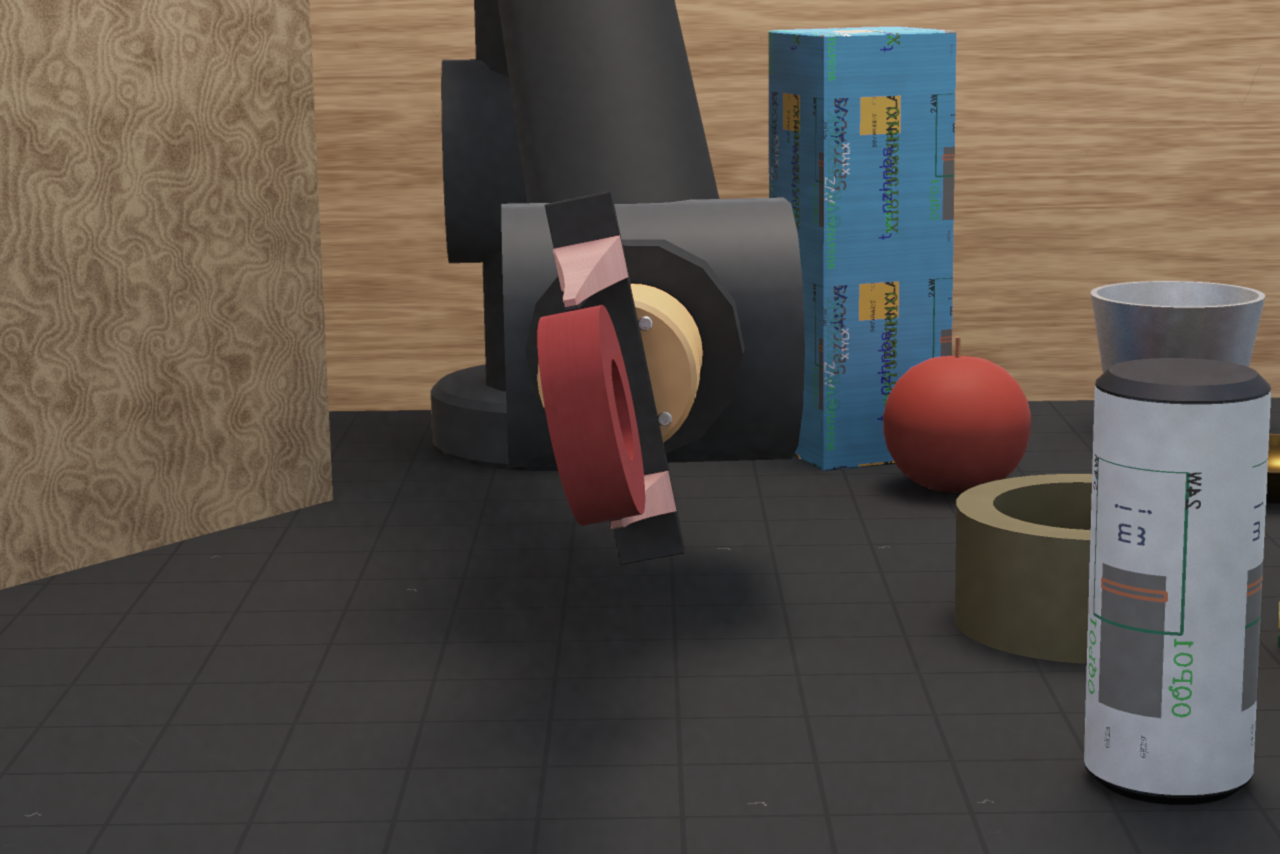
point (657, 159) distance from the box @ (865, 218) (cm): 22
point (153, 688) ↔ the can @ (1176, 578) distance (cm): 38
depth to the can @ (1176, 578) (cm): 67
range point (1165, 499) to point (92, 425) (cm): 50
